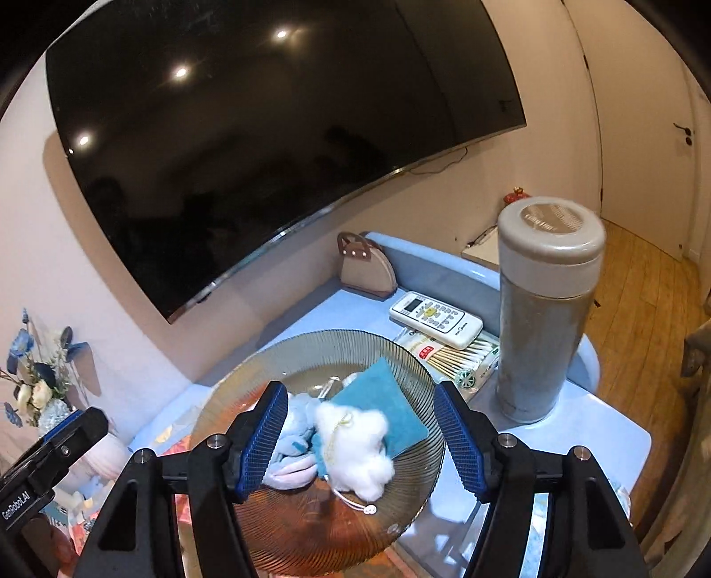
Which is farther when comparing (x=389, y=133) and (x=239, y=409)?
(x=389, y=133)

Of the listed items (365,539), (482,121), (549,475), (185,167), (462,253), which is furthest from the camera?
(462,253)

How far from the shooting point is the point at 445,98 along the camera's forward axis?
38.3 cm

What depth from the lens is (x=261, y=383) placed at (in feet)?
1.089

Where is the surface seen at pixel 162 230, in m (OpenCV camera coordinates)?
(-0.240, -0.104, 0.259)

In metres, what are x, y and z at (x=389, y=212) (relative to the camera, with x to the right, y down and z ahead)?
(0.064, -0.219, 0.553)

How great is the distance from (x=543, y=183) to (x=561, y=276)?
4.027ft

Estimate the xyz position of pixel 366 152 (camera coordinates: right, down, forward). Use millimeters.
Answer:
(12, -246, 360)

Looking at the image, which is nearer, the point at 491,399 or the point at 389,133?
the point at 491,399

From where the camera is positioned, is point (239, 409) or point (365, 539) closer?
point (365, 539)

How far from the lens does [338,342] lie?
1.089ft

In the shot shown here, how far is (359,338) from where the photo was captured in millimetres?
316

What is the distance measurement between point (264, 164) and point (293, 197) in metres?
0.062

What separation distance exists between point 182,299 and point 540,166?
4.304ft

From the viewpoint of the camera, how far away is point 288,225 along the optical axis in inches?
13.70

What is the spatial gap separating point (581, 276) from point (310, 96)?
37.4 centimetres

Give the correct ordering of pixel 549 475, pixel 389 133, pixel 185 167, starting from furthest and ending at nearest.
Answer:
pixel 389 133 > pixel 185 167 > pixel 549 475

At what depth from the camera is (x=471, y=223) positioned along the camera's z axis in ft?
2.374

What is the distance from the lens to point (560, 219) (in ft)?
0.393

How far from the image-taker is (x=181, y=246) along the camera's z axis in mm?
281

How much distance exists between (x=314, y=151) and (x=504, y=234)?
0.970 ft

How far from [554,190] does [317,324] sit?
1.373 metres

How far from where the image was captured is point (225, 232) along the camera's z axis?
1.004 feet
